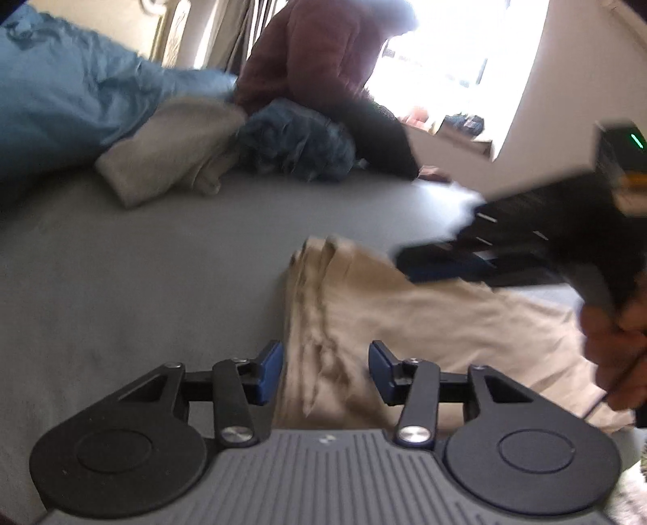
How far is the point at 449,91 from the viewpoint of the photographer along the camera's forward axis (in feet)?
6.012

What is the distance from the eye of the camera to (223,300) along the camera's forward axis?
0.790 ft

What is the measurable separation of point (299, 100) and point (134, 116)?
42.7 cm

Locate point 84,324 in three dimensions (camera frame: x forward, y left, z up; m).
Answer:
(0.173, 0.183, -0.037)

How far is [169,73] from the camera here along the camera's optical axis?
54.1 cm

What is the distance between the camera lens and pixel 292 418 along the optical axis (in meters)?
0.130

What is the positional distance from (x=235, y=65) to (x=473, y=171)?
1.472m

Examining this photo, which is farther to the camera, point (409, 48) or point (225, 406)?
point (409, 48)

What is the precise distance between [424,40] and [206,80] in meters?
1.898

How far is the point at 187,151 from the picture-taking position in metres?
0.345

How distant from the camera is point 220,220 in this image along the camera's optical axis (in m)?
0.340

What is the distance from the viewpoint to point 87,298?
0.626ft

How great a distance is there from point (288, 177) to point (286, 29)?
0.525m

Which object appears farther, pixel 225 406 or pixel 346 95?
pixel 346 95

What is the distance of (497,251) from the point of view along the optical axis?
0.523 feet

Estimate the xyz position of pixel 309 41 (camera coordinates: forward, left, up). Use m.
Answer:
(0.589, 0.041, 0.592)

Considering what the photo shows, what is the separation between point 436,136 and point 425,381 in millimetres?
1798

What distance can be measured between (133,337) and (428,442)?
0.205 meters

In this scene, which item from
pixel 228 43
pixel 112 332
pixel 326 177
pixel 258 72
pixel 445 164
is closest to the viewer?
pixel 112 332

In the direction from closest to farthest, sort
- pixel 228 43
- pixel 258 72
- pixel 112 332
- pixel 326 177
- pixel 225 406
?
1. pixel 225 406
2. pixel 112 332
3. pixel 326 177
4. pixel 258 72
5. pixel 228 43

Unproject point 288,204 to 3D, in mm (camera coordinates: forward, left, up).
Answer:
(423, 55, 103)

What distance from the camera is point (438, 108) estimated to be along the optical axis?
68.15 inches

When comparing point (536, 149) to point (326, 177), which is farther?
point (536, 149)
